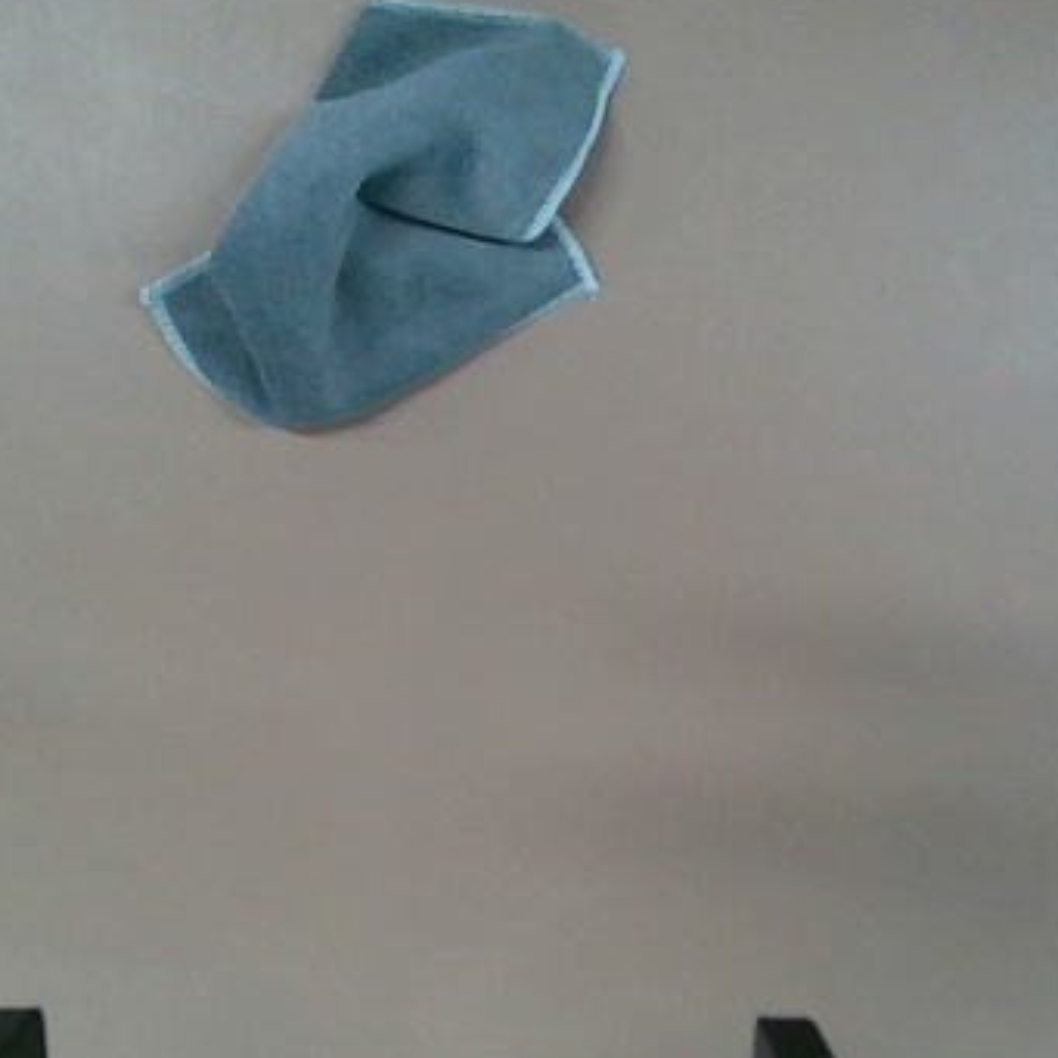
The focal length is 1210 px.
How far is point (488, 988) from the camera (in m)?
0.619
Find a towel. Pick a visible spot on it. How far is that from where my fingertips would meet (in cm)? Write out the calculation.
Where the fingertips would meet: pixel (412, 1040), depth ≈ 16.4 cm
Towel: pixel (398, 240), depth ≈ 51.6 cm
Forward = object depth - fingertip depth = 51.6 - 16.4 = 35.2 cm
Right of the fingertips ≈ -2.9 cm
Down from the fingertips ≈ -21.6 cm
Straight-line distance = √(forward² + right² + down²) = √(35.2² + (-2.9)² + (-21.6)²) = 41.4 cm
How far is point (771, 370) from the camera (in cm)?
54.5
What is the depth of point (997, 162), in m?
0.523
